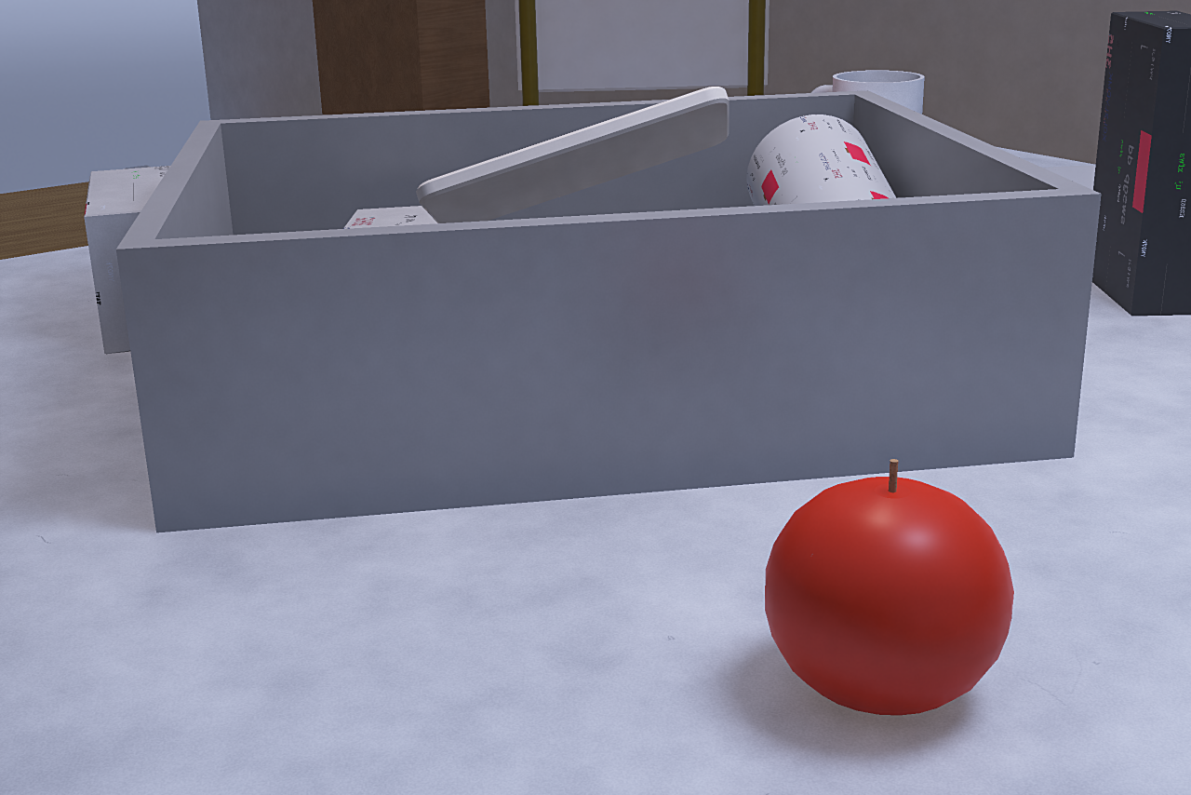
Input: What distance separates the box near (1145,165) from the camera (cm)? Answer in a sentence.
Output: Its depth is about 80.7 centimetres.
Input: From this vantage point, how far off is the phone near (580,159) (cm)? Answer in a sentence.
Output: The phone near (580,159) sits about 66.2 centimetres away.
Input: Quick one: depth of the spot at (821,328) (cm)? Tell me briefly.
Output: Roughly 60.2 centimetres.
Input: Let me know the depth of the spot at (1097,626). [cm] Answer in a sentence.
Output: It's about 50.1 centimetres away.
Input: The spot at (327,446) farther than the spot at (827,590) by (cm)? Tell me briefly.
Output: By about 16.4 centimetres.
